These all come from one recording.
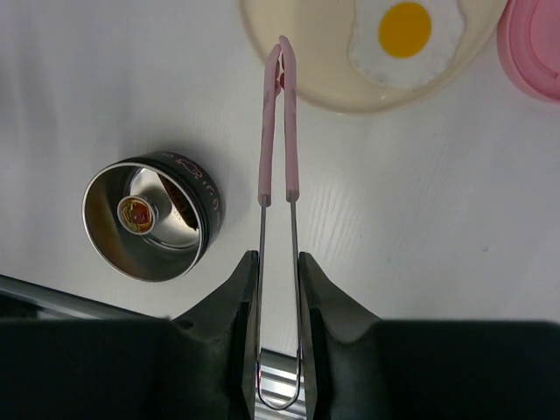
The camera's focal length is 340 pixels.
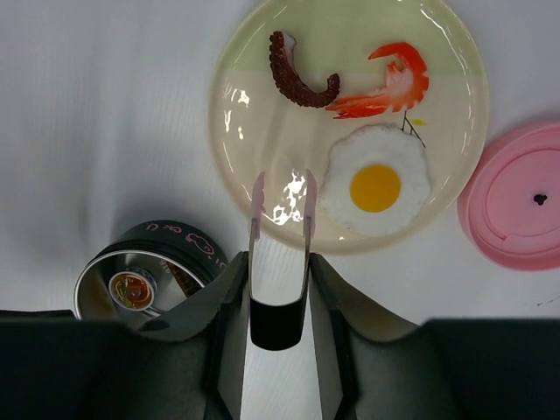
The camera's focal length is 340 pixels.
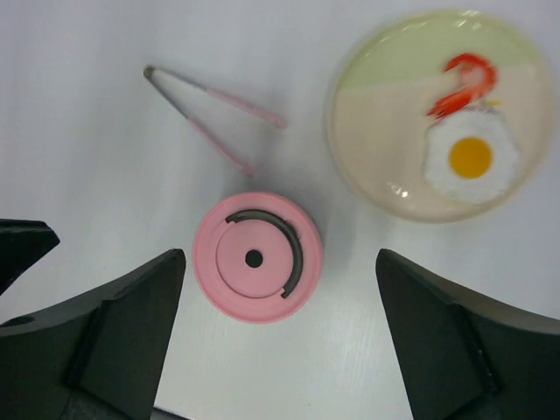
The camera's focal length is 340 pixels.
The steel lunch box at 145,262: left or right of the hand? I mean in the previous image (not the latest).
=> Left
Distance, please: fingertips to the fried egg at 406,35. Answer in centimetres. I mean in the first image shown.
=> 22.1 cm
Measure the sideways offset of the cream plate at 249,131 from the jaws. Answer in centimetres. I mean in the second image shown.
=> 2.5 cm to the left
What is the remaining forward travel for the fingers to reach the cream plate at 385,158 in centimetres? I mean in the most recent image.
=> 18.8 cm
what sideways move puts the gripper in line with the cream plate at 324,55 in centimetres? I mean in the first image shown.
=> 3.7 cm to the right
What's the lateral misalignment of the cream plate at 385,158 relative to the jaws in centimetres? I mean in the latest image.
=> 10.7 cm to the right
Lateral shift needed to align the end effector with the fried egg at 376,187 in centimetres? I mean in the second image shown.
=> 7.6 cm to the right
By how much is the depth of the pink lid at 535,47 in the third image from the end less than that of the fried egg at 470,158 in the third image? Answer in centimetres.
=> 6.4 cm
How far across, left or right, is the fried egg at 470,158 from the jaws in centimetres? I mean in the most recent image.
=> 18.3 cm to the right
